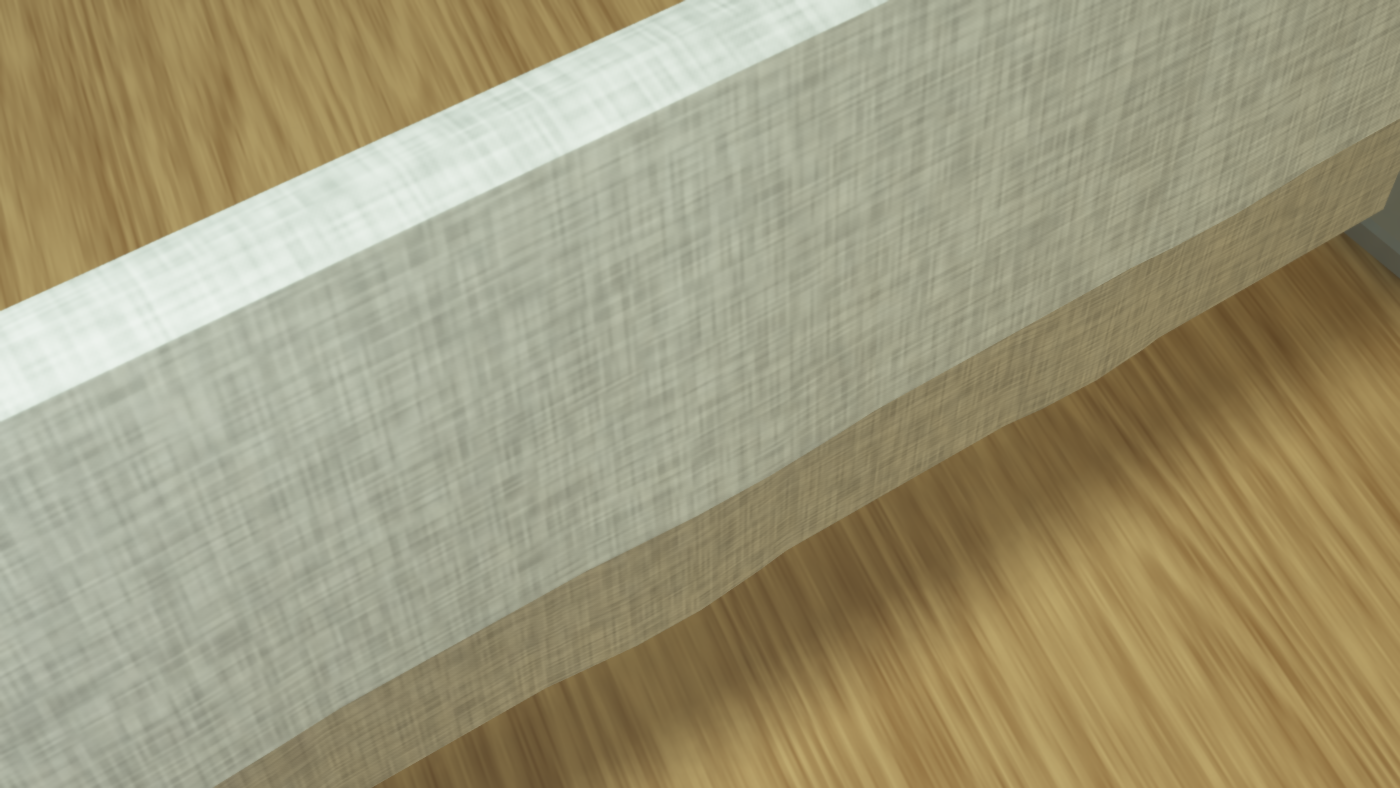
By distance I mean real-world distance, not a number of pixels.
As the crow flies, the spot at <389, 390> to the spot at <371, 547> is 1.3 inches.
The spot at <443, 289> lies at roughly 10.8 inches from the camera.
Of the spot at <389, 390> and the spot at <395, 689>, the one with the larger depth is the spot at <395, 689>.
